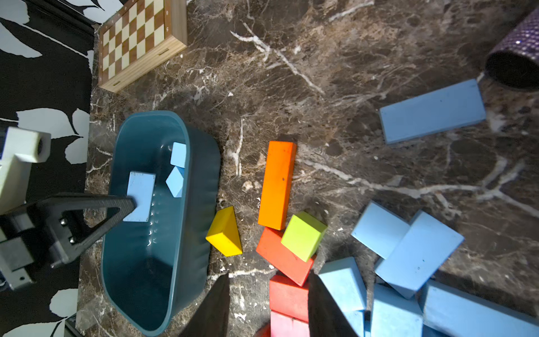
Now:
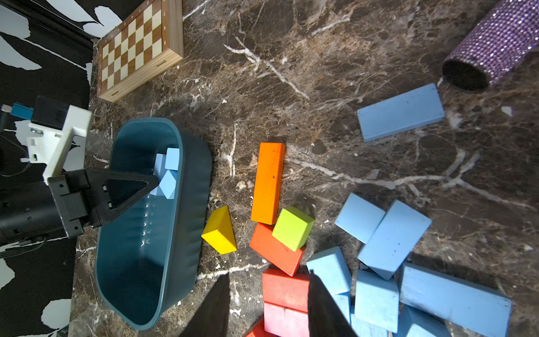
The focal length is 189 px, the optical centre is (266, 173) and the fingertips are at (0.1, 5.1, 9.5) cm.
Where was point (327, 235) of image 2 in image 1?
[341, 244]
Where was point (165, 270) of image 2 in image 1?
[174, 273]
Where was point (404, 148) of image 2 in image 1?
[433, 153]
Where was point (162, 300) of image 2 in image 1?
[172, 304]
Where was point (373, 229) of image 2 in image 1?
[395, 243]
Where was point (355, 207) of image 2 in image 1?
[375, 217]
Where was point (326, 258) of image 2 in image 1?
[341, 272]
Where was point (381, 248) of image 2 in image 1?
[403, 264]
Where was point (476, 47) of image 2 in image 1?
[535, 37]
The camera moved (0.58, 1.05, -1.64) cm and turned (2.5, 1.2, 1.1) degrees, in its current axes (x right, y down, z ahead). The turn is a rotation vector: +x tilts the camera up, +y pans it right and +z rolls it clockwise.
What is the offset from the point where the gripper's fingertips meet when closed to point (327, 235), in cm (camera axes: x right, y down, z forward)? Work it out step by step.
Same point in image 1: (341, 244)
Lens distortion: small
With the camera's turn undone = (341, 244) rotated by (-2.5, -1.2, -1.1) degrees = (339, 252)
Shift in y = 252 - 235 = 17 px
Pixels from centre = 252 - 173 = 79 px
Depth = (focal length * move down - pixels from centre * move ahead) / shift = (189 * 1.05 - 79 * (-1.64)) / 17 = (198.45 - (-129.56)) / 17 = 328.01 / 17 = 19.3 cm
Right of the camera: about 6.2 cm
Down from the camera: about 5.9 cm
Offset = (right, down, depth) - fingertips = (6.2, 5.9, 19.3) - (0.1, 5.1, 9.5) = (6.1, 0.8, 9.8) cm
Between the fingers? no
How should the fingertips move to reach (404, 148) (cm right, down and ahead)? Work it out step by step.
Same point in image 1: (433, 153)
Lens distortion: small
With the camera's turn undone = (433, 153) rotated by (-2.5, -1.2, -1.1) degrees = (425, 158)
Shift in x = 425 - 404 = 21 px
Pixels from centre = 425 - 266 = 159 px
Depth = (focal length * move right - pixels from centre * move ahead) / shift = (189 * 0.58 - 159 * (-1.64)) / 21 = (109.62 - (-260.76)) / 21 = 370.38 / 21 = 17.6 cm
Right of the camera: about 12.8 cm
Down from the camera: about -2.1 cm
Offset = (right, down, depth) - fingertips = (12.8, -2.1, 17.6) - (0.1, 5.1, 9.5) = (12.7, -7.2, 8.1) cm
Between the fingers? no
